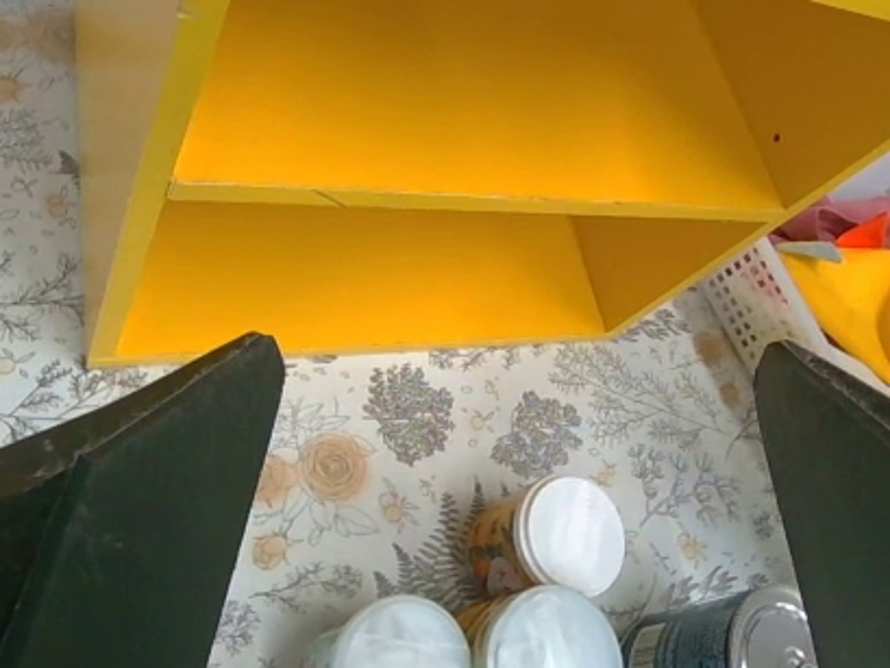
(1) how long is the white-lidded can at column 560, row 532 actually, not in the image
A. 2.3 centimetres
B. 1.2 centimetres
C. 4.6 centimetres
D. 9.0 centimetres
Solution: D
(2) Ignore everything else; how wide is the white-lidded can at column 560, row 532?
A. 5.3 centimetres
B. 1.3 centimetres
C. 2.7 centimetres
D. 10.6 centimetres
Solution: A
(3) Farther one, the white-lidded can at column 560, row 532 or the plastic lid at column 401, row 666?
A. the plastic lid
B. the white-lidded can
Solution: B
